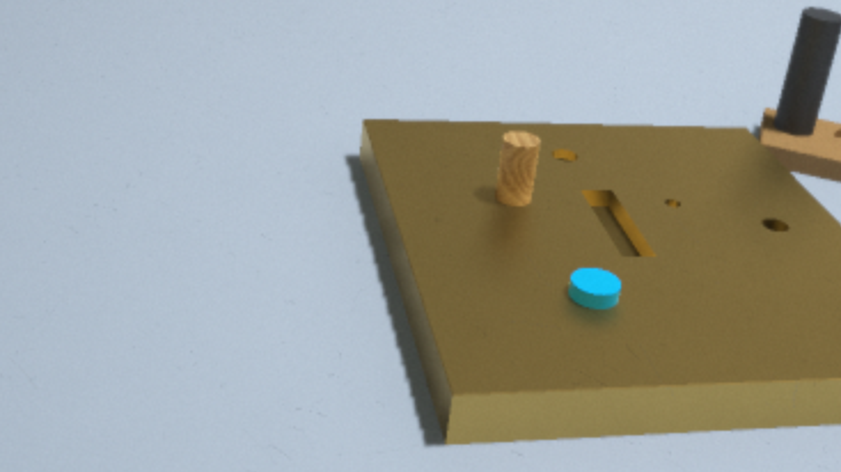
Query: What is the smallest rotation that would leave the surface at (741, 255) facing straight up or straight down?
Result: 0 degrees
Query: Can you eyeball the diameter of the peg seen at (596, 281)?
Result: 1.8 cm
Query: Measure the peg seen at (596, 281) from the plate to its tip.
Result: 0.6 cm
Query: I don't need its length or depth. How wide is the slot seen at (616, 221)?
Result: 1.4 cm
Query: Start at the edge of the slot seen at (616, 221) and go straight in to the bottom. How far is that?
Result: 0.8 cm
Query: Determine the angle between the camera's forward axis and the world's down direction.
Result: 60 degrees
